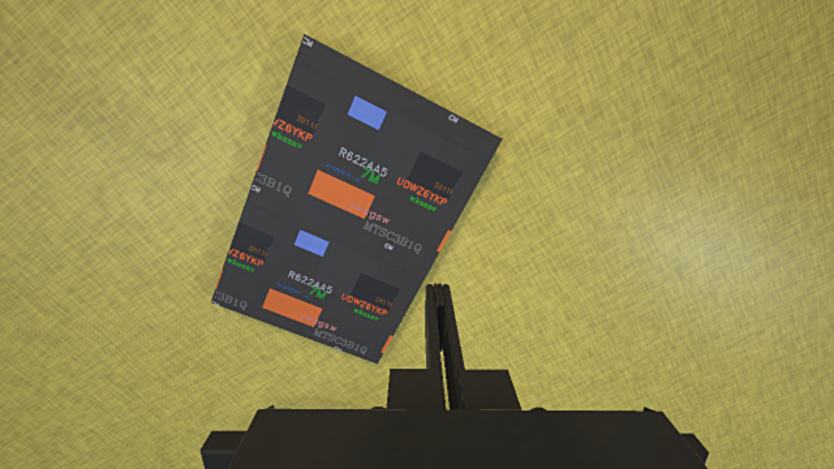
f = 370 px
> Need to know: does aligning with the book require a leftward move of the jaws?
yep
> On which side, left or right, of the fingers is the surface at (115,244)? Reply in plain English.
Confirmed: left.
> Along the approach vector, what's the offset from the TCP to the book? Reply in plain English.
8.3 centimeters more.
